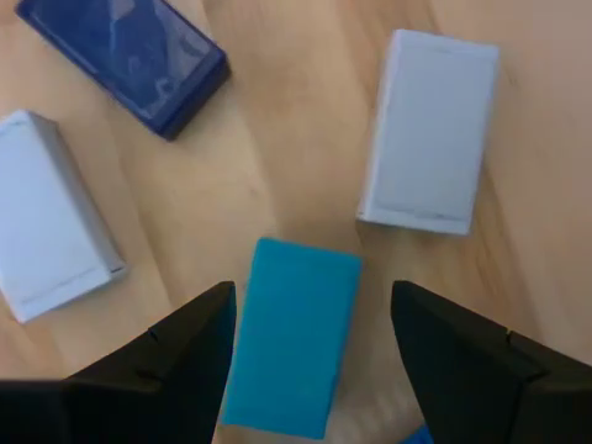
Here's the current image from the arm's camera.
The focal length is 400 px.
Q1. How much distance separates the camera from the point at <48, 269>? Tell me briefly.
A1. The point at <48, 269> lies at roughly 12.4 cm from the camera.

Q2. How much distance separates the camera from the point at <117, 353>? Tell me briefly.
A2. The point at <117, 353> lies at roughly 6.4 cm from the camera.

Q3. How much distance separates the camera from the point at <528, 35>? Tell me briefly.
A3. The point at <528, 35> lies at roughly 14.4 cm from the camera.

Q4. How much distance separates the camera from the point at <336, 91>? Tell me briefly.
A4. The point at <336, 91> lies at roughly 14.2 cm from the camera.

